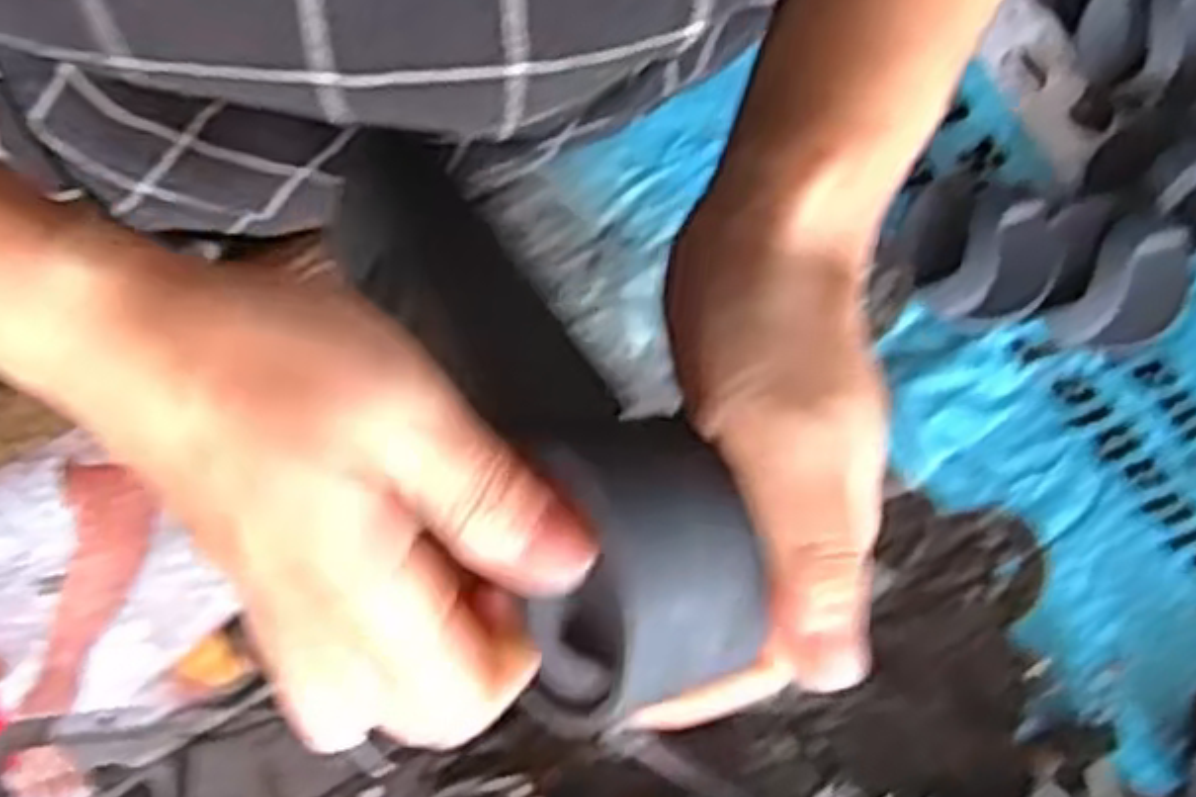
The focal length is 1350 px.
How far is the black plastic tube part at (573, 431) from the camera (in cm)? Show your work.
Endpoints: (379, 130), (631, 720)
Real size ≈ 15.3 cm
Size in pixels = √((631 - 379)² + (720 - 130)²) = 642 px
Distance from the camera = focal length × real size / size in pixels = 1350 × 15.3 / 642 = 32.2 cm
